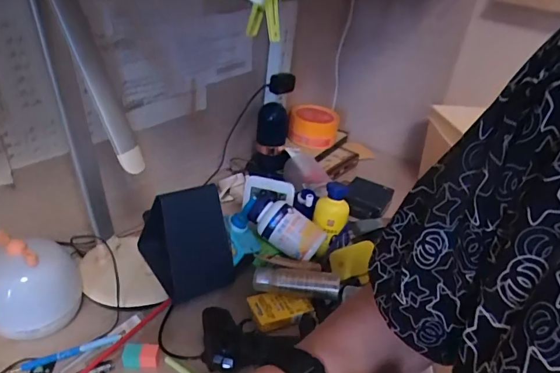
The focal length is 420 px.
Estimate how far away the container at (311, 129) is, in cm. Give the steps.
Edge pixels: (289, 126), (338, 126)
Actual size ~ 11.5 cm
Apparent size = 338 - 289 = 49 px
Depth = focal length * actual size / apparent size = 420 * 11.5 / 49 = 98.6 cm
